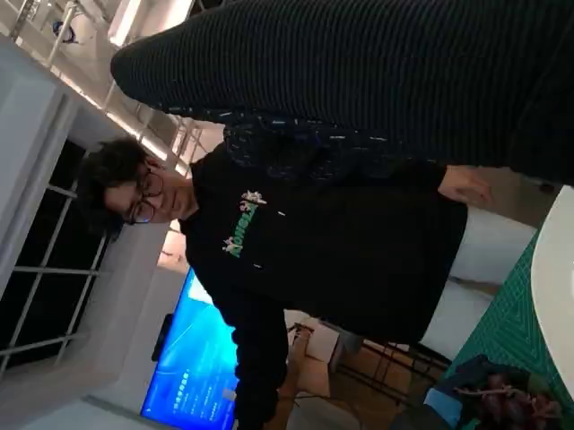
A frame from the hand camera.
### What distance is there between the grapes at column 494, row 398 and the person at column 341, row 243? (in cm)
Approximately 39.5 centimetres.

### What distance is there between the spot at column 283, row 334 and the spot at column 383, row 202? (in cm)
Approximately 38.3 centimetres.

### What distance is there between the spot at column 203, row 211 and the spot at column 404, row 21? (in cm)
Approximately 74.9 centimetres.

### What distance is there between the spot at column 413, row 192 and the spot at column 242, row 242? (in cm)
Approximately 35.1 centimetres.

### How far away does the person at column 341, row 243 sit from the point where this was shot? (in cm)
Approximately 68.1 centimetres.

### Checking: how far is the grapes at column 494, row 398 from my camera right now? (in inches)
Approximately 12.1 inches.

